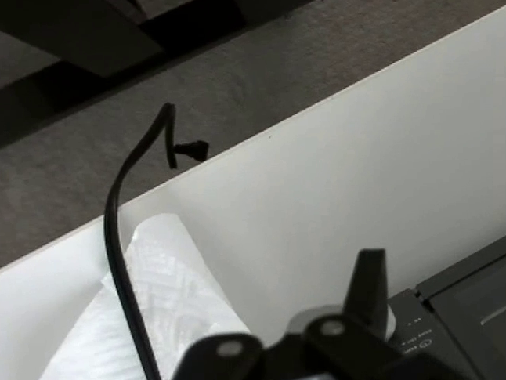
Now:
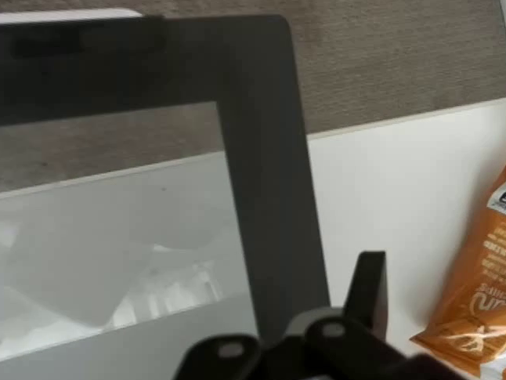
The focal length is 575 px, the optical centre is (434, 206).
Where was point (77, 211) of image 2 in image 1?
out of view
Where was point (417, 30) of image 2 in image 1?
out of view
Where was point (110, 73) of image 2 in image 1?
out of view
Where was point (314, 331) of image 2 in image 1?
on the gripper
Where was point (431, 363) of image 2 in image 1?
on the gripper
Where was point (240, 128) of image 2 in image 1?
out of view
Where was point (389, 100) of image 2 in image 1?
out of view
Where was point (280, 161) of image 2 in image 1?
out of view
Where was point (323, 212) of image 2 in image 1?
out of view
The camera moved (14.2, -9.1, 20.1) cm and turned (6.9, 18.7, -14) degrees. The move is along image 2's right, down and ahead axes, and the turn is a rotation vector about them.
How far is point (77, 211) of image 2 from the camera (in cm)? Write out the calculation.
Match in image 1: out of view, so can't triangulate
Depth: about 21.2 cm
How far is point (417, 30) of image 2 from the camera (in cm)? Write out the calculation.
Match in image 1: out of view, so can't triangulate
Depth: about 115.0 cm
